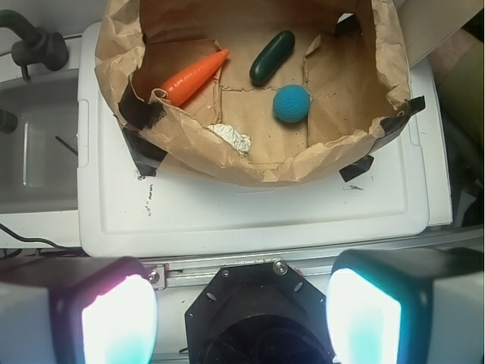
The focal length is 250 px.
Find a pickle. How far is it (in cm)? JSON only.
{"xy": [273, 57], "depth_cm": 28.0}
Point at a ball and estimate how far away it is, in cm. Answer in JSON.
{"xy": [292, 105], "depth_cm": 26.6}
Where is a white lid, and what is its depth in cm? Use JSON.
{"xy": [250, 213], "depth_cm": 28.4}
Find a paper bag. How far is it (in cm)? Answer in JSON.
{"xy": [226, 155], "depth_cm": 16.6}
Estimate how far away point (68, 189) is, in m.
0.295
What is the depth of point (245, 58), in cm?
29.5
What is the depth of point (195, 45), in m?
0.295
